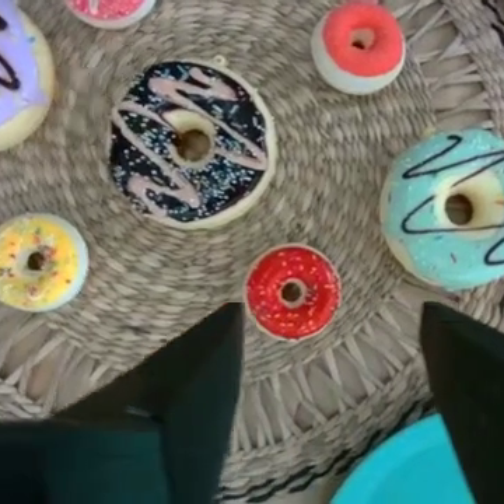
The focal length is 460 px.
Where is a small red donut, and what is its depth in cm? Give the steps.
Location: (293, 289)
Opposite edges: (271, 249), (313, 333)
Span in the image = sqrt((313 - 271)**2 + (333 - 249)**2) = 94 px
Physical span ~ 4.7 cm
Distance = focal length * physical span / span in the image = 460 * 4.7 / 94 = 23.0 cm
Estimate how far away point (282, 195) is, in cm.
24.8
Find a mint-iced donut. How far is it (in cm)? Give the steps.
Location: (461, 193)
Opposite edges: (423, 142), (497, 276)
Span in the image = sqrt((497 - 423)**2 + (276 - 142)**2) = 153 px
Physical span ~ 7.7 cm
Distance = focal length * physical span / span in the image = 460 * 7.7 / 153 = 23.2 cm
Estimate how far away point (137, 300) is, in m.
0.241
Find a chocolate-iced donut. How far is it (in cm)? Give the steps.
Location: (193, 139)
Opposite edges: (193, 62), (193, 227)
Span in the image = 227 - 62 = 165 px
Physical span ~ 7.8 cm
Distance = focal length * physical span / span in the image = 460 * 7.8 / 165 = 21.7 cm
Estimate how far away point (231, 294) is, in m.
0.245
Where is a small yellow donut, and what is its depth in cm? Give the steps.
Location: (35, 258)
Opposite edges: (34, 214), (34, 311)
Span in the image = 311 - 214 = 97 px
Physical span ~ 4.7 cm
Distance = focal length * physical span / span in the image = 460 * 4.7 / 97 = 22.3 cm
